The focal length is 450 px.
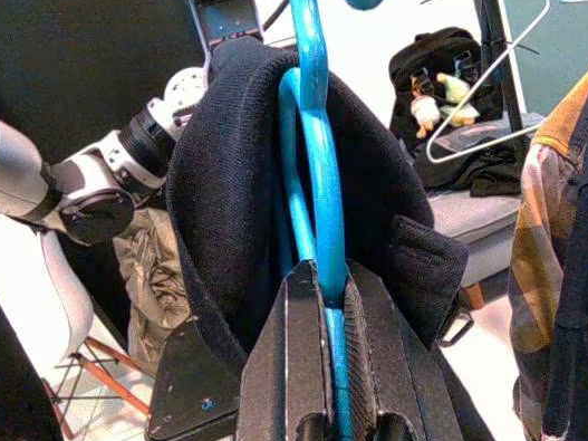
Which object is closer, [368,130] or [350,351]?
[350,351]

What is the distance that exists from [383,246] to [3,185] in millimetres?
311

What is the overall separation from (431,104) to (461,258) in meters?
1.163

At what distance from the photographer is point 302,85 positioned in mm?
94

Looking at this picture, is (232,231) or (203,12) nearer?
(232,231)

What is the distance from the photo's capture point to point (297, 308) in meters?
0.080

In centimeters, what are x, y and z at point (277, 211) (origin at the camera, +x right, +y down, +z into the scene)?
(-0.4, -0.2, 11.9)

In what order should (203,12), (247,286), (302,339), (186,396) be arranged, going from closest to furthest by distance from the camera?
(302,339) → (247,286) → (203,12) → (186,396)

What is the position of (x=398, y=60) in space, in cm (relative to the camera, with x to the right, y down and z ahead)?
(28.8, -43.7, 123.7)

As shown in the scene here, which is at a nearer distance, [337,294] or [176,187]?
[337,294]

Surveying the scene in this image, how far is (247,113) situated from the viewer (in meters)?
0.109

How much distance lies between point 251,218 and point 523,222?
0.356 meters

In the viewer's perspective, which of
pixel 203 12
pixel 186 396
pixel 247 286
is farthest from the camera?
pixel 186 396

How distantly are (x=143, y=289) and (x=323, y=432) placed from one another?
121.3 cm

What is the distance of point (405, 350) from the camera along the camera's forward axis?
0.076 metres

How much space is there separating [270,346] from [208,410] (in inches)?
33.17

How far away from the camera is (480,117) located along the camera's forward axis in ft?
3.982

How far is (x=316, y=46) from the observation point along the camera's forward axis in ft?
0.303

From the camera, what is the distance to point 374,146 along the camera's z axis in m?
0.118

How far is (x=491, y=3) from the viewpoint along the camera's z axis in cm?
69.5

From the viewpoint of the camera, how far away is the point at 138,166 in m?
0.393

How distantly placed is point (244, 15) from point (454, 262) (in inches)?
10.42

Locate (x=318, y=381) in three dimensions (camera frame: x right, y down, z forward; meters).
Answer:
(0.004, 0.024, 0.067)
